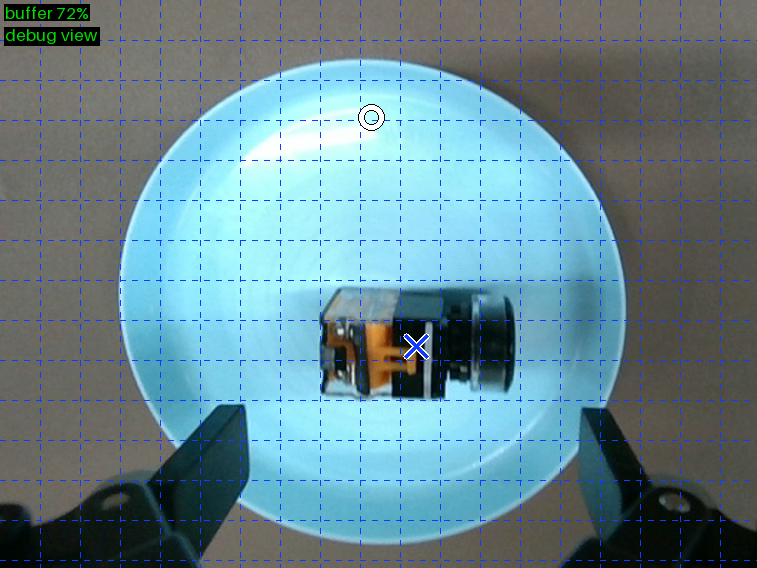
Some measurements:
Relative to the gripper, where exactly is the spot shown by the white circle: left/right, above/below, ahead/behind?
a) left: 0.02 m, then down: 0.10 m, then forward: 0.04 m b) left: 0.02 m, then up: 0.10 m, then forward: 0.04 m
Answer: b) left: 0.02 m, then up: 0.10 m, then forward: 0.04 m
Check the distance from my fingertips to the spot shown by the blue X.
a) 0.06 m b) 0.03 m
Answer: b) 0.03 m
